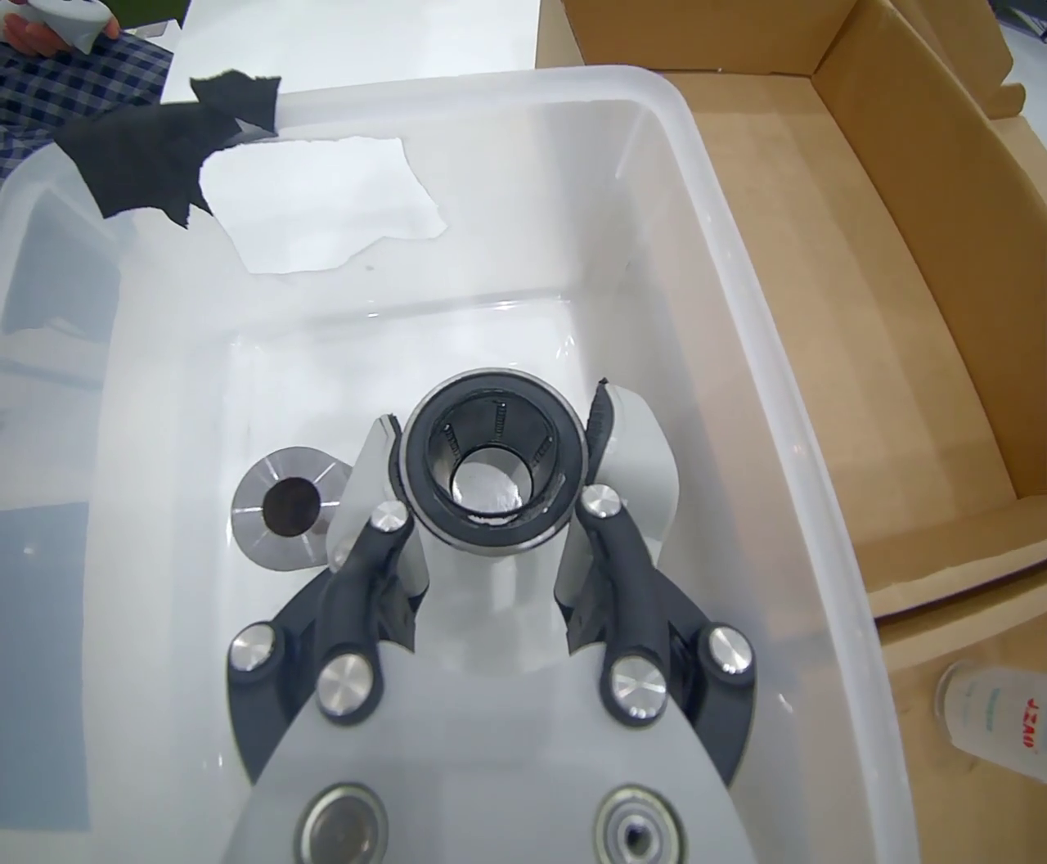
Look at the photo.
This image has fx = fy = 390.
Question: How wide is the white label, so I know how far to open the claw?
[A] 3.2 cm
[B] 7.0 cm
Answer: B

